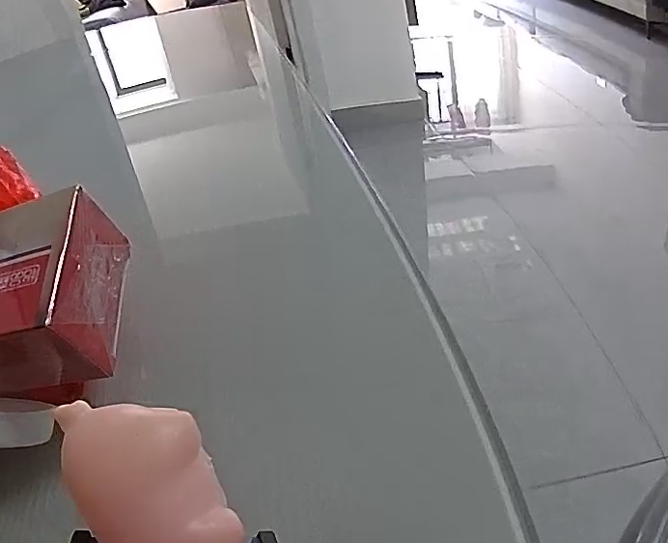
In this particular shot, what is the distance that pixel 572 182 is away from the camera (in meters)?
1.91

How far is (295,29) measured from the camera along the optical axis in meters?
2.14

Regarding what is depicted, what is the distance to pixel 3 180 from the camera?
0.23 m

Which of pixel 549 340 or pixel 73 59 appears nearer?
pixel 73 59

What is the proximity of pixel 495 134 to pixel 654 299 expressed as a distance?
3.371 ft

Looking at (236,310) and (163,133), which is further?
(163,133)

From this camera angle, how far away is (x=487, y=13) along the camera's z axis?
4.10 metres

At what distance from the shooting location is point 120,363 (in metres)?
0.21

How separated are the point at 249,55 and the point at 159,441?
53.5 cm

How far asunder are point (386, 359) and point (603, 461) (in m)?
1.01

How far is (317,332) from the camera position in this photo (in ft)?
0.72

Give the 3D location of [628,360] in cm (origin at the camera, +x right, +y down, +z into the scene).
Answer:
(68.2, 15.4, 123.1)

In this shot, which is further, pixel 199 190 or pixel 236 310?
pixel 199 190

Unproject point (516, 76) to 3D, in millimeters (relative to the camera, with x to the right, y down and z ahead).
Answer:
(964, -1010, 2829)

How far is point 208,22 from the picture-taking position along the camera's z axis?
0.78 meters

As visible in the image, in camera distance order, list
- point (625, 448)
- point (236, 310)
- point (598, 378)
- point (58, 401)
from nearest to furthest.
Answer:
point (58, 401) → point (236, 310) → point (625, 448) → point (598, 378)

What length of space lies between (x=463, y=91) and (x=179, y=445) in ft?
9.13

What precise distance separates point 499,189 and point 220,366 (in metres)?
1.78

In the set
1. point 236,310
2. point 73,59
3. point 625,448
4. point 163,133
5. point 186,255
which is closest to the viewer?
point 236,310

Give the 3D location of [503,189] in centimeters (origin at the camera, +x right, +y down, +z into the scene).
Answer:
(55.2, -27.9, 186.3)

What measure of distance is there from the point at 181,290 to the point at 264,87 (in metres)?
0.27

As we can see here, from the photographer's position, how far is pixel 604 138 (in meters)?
2.21

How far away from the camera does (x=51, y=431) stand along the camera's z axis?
0.572 feet
